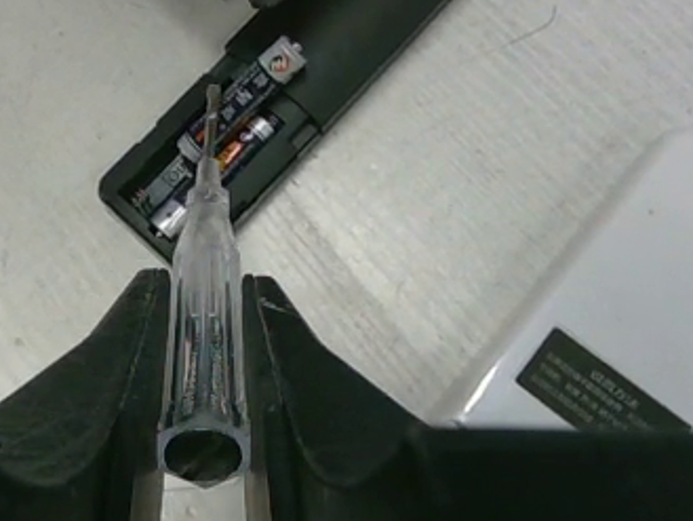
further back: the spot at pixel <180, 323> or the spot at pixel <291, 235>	spot at pixel <291, 235>
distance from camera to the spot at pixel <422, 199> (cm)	23.4
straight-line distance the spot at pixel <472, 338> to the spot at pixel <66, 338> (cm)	11.0
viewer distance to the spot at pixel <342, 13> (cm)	23.3
